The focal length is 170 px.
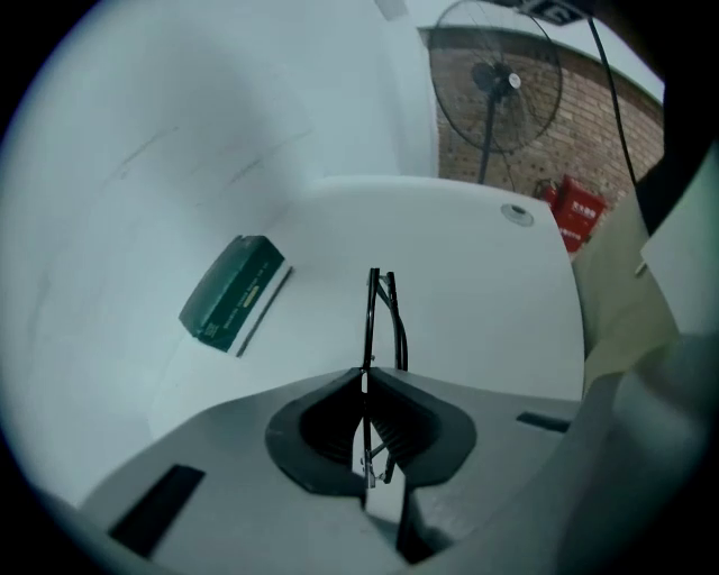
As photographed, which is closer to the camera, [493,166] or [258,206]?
[258,206]

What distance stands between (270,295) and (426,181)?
400 mm

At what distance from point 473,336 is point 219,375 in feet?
1.103

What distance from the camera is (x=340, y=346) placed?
18.5cm

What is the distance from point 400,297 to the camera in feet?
0.669

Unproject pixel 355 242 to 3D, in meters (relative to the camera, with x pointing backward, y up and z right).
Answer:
(-0.273, 0.072, -0.010)

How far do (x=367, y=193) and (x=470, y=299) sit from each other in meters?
0.305

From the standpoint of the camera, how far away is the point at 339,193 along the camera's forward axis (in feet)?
1.255

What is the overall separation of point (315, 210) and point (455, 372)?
1.276 feet

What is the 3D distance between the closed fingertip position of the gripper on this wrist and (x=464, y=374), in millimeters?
106

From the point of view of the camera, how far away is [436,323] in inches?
6.97

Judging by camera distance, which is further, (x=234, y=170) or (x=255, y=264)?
(x=234, y=170)

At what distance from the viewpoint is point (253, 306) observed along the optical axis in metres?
0.208

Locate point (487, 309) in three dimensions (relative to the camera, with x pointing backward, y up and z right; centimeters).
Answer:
(-17.1, -2.8, 14.7)

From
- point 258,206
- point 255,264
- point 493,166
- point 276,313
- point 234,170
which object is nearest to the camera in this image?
point 255,264

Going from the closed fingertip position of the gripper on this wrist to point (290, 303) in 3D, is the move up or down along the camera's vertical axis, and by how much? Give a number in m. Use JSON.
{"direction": "up", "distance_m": 0.028}

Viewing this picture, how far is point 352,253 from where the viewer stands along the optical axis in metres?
0.260

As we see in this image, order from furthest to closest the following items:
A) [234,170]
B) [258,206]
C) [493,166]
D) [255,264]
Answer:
[493,166] → [258,206] → [234,170] → [255,264]

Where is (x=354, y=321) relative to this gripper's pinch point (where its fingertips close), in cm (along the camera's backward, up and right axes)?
(-8.9, 1.1, -1.6)

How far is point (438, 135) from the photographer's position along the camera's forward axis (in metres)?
1.106

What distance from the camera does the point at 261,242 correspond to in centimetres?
21.1

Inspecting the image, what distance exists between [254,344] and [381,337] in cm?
17.3

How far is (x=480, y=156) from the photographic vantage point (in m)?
1.062

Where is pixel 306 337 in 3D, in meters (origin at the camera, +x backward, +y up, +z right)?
(-0.199, -0.064, -0.068)

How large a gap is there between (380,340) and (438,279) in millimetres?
107

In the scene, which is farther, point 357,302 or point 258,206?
point 258,206

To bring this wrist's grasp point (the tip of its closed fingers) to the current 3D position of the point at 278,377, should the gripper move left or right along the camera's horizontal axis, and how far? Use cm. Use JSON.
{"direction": "left", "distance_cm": 10.7}
